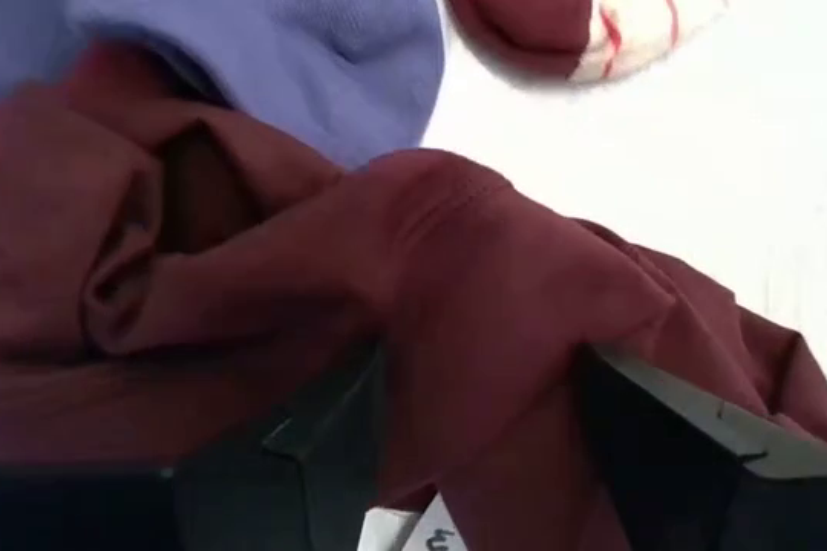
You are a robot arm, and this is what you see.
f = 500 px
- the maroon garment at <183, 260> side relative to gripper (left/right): left
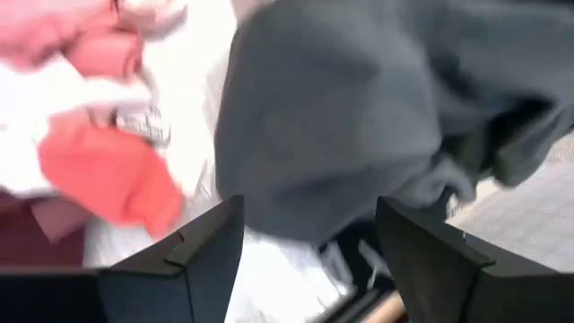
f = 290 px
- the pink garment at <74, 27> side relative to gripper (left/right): left
